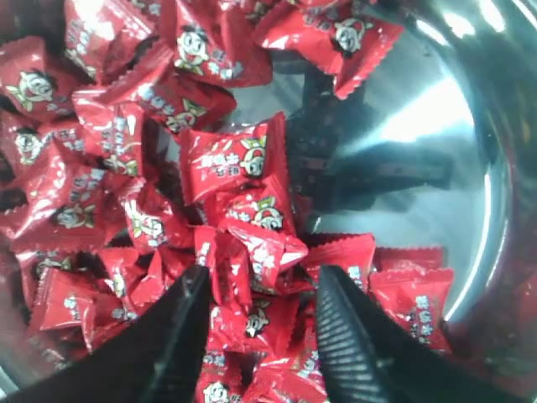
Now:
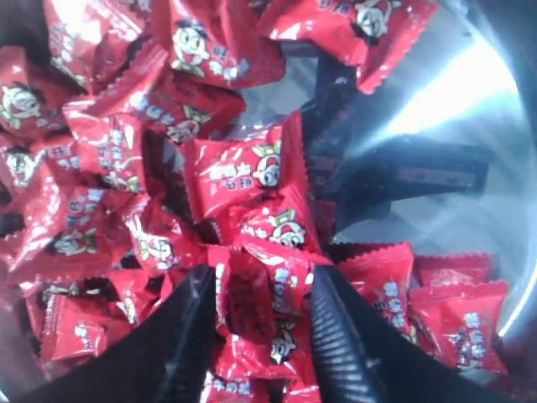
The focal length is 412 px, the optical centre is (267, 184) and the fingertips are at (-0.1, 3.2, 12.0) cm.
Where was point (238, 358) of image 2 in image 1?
[216, 332]
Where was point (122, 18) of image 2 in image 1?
[134, 19]
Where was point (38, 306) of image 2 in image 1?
[32, 276]
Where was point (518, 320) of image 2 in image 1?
[462, 304]
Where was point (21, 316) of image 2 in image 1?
[14, 287]
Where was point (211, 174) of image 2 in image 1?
[203, 162]
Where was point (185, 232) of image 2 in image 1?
[175, 214]
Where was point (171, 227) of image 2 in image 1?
[163, 208]
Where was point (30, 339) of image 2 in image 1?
[21, 309]
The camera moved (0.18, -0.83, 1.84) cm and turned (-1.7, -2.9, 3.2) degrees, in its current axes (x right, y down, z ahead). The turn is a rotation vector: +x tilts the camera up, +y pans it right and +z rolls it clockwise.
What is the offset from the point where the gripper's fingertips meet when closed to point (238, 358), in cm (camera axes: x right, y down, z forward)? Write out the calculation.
Match in image 1: (216, 332)
Lens distortion: small
Corrected for the turn = (216, 332) rotated by (1.7, 2.9, -3.2) degrees = (245, 320)
Disparity in y = 320 - 358 = -38 px
Pixels from centre = 320 - 184 = 136 px
Depth = (focal length × move down - pixels from centre × move ahead) / disparity = (412 × (-0.83) - 136 × 1.84) / (-38) = (-341.96 - 250.24) / (-38) = -592.2 / (-38) = 15.6 cm
Right of the camera = (x - centre x) × depth / focal length = (238 - 267) × 15.6 / 412 = -1.1 cm
Down from the camera = (y - centre y) × depth / focal length = (358 - 184) × 15.6 / 412 = 6.6 cm
Offset = (right, down, depth) - fingertips = (-1.1, 6.6, 15.6) - (-0.1, 3.2, 12.0) = (-1.0, 3.4, 3.6) cm
Between the fingers? no
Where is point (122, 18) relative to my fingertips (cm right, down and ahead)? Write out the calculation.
Match in image 1: (134, 19)
Lens distortion: small
Corrected for the turn = (134, 19) rotated by (1.7, 2.9, -3.2) degrees = (146, 14)
Disparity in x = 146 - 122 = 24 px
Pixels from centre = 146 - 267 = -121 px
Depth = (focal length × move right - pixels from centre × move ahead) / disparity = (412 × 0.18 - (-121) × 1.84) / 24 = (74.16 - (-222.64)) / 24 = 296.8 / 24 = 12.4 cm
Right of the camera = (x - centre x) × depth / focal length = (122 - 267) × 12.4 / 412 = -4.4 cm
Down from the camera = (y - centre y) × depth / focal length = (18 - 184) × 12.4 / 412 = -5.0 cm
Offset = (right, down, depth) - fingertips = (-4.4, -5.0, 12.4) - (-0.1, 3.2, 12.0) = (-4.3, -8.2, 0.4) cm
Between the fingers? no
